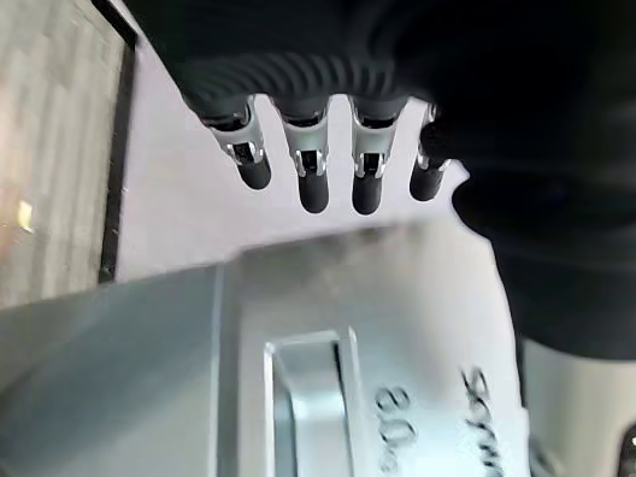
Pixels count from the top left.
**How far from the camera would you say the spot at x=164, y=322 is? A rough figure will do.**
~211 millimeters

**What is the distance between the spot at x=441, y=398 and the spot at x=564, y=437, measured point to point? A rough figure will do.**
~100 millimeters

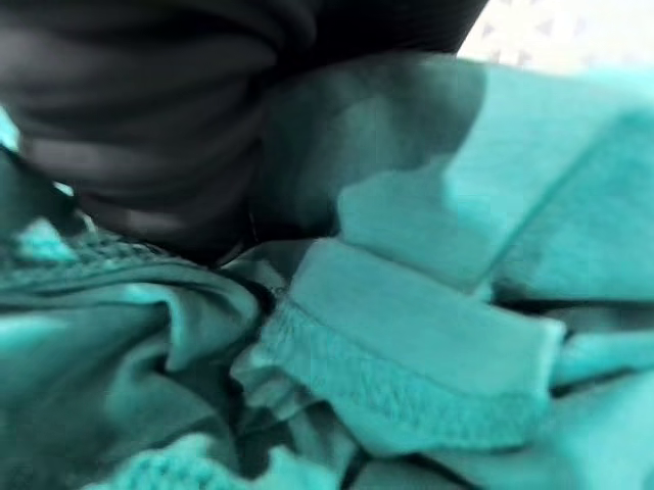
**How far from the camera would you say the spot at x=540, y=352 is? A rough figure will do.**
~87 millimeters

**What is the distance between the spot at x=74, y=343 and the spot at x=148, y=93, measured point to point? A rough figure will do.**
~59 millimeters

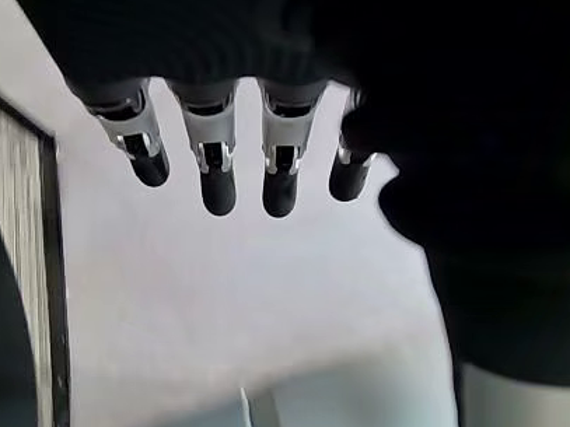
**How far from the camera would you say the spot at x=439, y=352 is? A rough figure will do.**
~199 millimeters

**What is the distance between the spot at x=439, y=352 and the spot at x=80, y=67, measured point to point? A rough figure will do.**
~182 millimeters

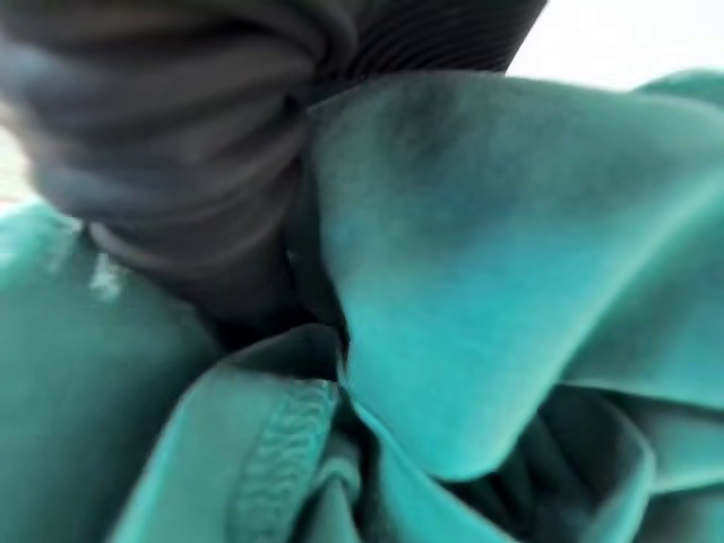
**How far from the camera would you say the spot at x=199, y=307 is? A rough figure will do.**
~71 millimeters

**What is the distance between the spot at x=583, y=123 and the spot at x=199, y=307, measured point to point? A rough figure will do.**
~71 millimeters

